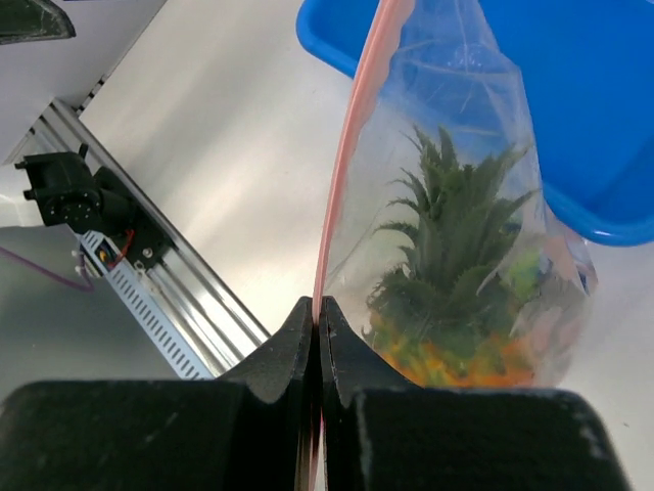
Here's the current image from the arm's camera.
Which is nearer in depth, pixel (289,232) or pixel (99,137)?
Pixel (289,232).
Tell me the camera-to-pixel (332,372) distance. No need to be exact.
3 inches.
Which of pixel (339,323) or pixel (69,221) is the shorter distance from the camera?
Pixel (339,323).
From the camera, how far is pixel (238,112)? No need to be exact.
23 inches.
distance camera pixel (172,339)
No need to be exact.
22 inches.
